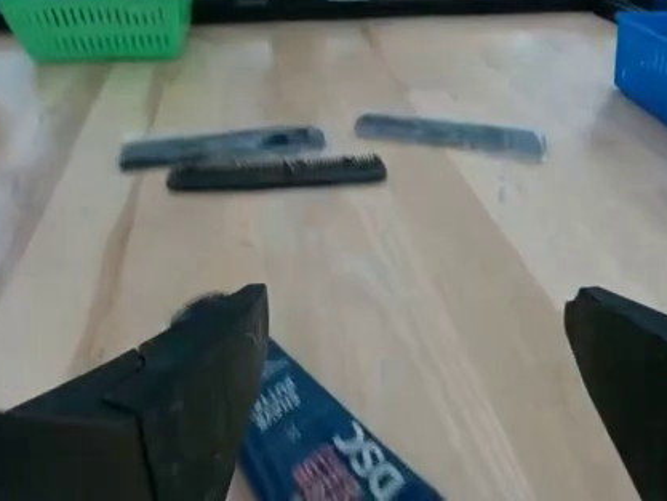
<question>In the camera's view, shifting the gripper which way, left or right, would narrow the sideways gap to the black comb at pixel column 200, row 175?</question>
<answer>left</answer>
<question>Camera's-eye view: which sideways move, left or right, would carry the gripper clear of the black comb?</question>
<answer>right</answer>
